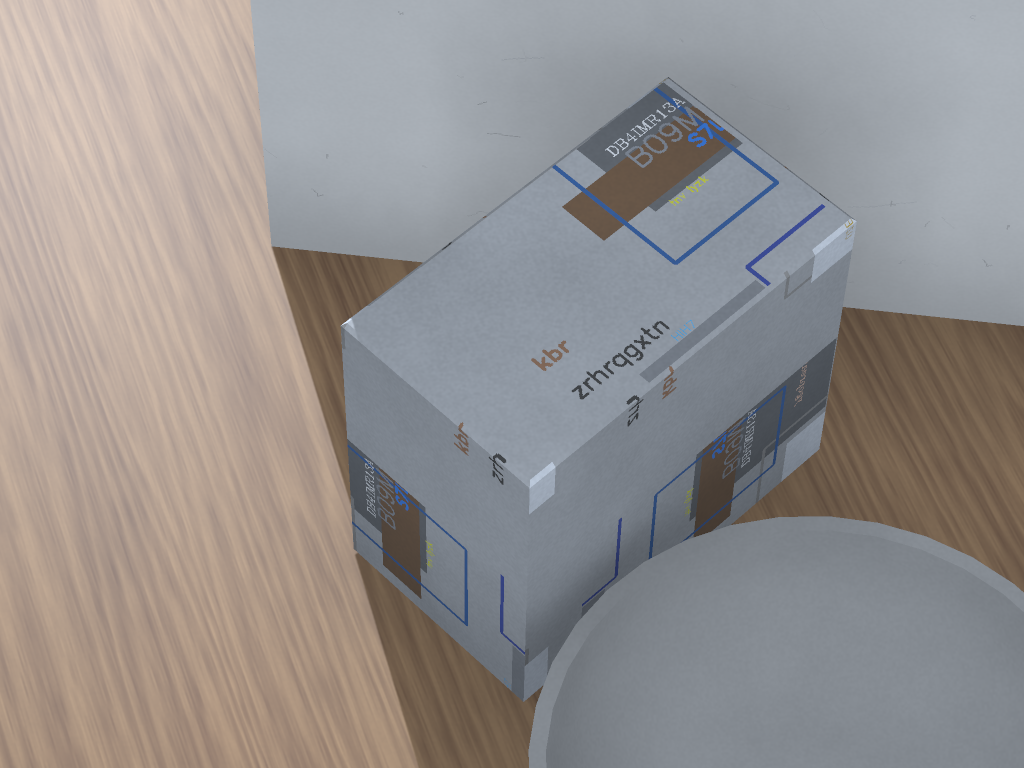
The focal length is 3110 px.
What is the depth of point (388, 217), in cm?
62.4
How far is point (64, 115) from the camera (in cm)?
65.6
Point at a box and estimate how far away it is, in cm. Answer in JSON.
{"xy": [592, 377], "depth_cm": 52.8}
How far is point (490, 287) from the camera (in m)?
0.54
